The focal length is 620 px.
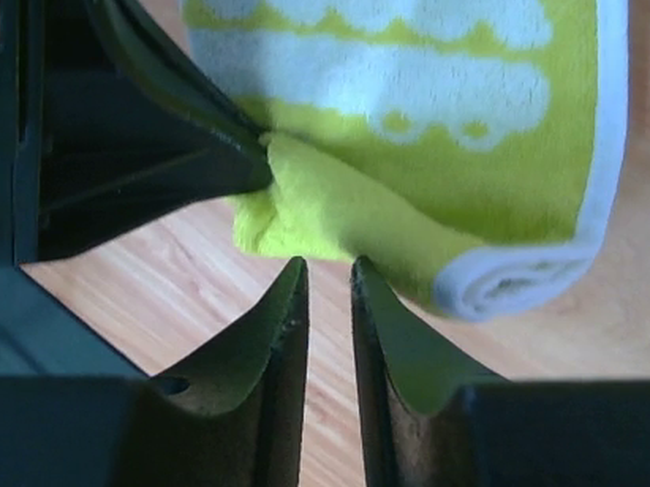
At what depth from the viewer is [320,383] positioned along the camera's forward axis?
25.0 cm

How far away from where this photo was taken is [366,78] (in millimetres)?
166

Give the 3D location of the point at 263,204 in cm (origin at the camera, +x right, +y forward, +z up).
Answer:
(-2.0, 20.2, 1.3)

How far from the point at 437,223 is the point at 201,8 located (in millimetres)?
95

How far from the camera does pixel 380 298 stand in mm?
117

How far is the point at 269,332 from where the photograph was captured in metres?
0.099

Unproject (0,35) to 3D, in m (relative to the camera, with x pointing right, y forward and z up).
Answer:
(-0.051, 0.094, 0.033)

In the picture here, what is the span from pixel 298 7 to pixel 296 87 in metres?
0.023

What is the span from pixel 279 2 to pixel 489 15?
6.1 cm

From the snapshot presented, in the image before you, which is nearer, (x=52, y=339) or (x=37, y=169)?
(x=37, y=169)

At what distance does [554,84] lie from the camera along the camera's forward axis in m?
0.143

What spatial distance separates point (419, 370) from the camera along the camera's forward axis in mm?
84

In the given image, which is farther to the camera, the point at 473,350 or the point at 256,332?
the point at 473,350

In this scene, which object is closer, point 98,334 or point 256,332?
point 256,332

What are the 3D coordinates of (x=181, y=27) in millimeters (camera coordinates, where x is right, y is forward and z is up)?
(-50, 209, 75)

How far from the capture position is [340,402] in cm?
24.8

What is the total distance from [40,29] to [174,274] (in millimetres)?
177

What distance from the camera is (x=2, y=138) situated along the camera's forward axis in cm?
11.2

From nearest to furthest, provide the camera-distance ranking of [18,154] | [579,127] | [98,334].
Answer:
[18,154] < [579,127] < [98,334]

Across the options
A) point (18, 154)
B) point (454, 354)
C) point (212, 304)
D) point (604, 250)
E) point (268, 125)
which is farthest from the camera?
point (212, 304)

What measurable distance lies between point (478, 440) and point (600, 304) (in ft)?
0.506

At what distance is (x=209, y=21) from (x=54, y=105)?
0.219ft

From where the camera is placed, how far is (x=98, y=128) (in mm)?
142
